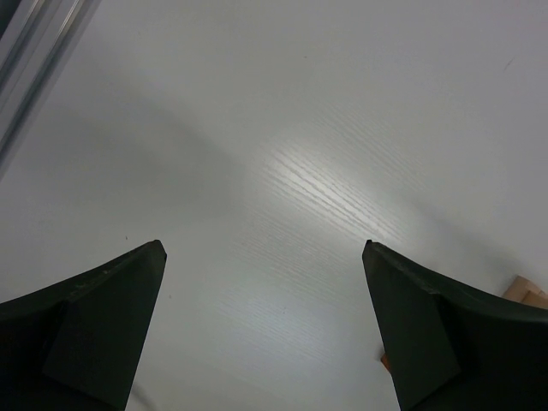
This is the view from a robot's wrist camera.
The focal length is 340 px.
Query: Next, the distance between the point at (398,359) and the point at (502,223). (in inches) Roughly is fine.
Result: 14 in.
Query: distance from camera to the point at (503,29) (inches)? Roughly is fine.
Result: 13 in.
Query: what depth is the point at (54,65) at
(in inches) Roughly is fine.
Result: 11 in.
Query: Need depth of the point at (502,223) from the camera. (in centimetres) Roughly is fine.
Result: 38 cm.
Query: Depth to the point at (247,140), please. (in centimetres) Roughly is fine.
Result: 31 cm.
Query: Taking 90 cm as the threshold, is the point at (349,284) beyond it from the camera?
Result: No.
